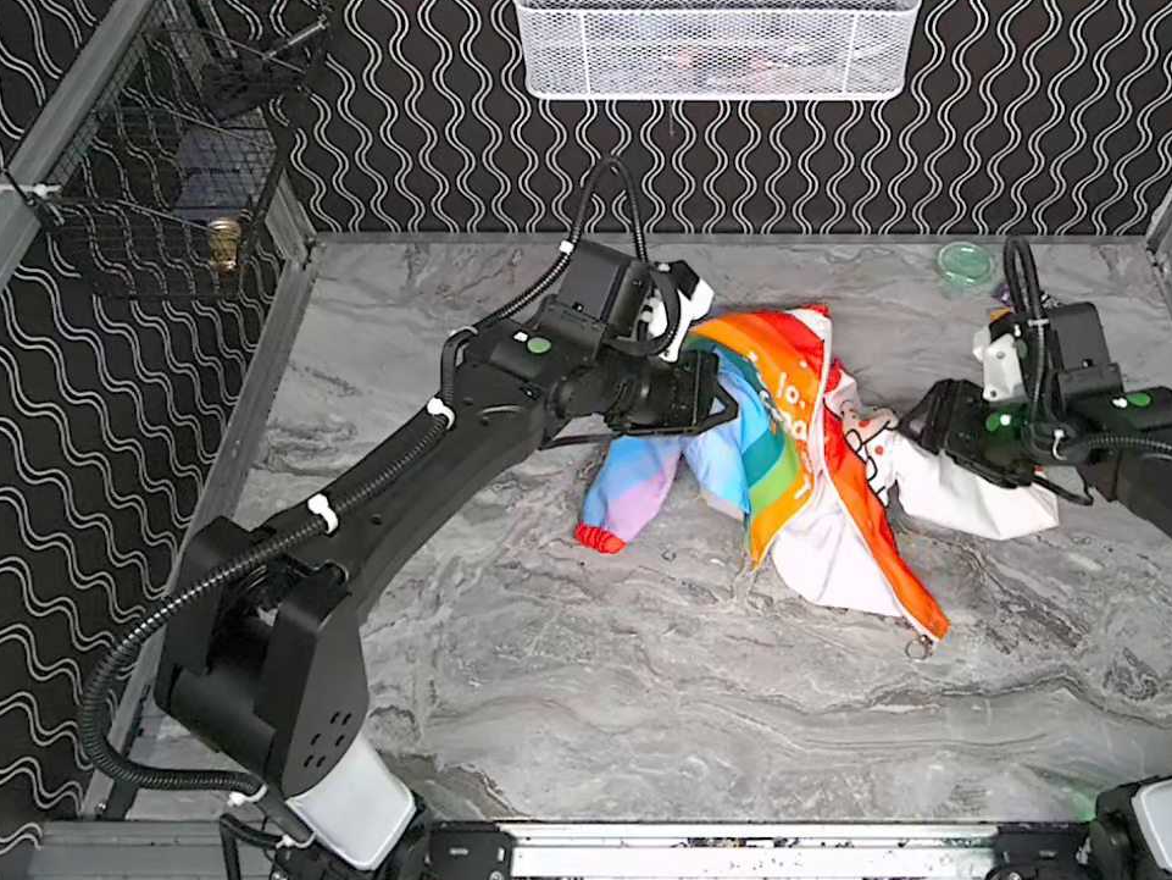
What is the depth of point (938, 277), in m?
1.18
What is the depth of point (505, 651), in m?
0.88
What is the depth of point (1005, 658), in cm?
87.7
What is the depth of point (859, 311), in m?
1.15
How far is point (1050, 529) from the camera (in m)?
0.94
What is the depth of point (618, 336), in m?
0.69
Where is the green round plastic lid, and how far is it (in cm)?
(962, 260), 118.2 cm
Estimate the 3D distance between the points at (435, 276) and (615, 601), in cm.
50.5
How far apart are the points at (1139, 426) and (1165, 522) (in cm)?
6.8
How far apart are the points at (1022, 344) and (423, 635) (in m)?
0.62
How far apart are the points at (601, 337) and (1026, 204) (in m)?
0.80
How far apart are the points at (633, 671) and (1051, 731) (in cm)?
39.0
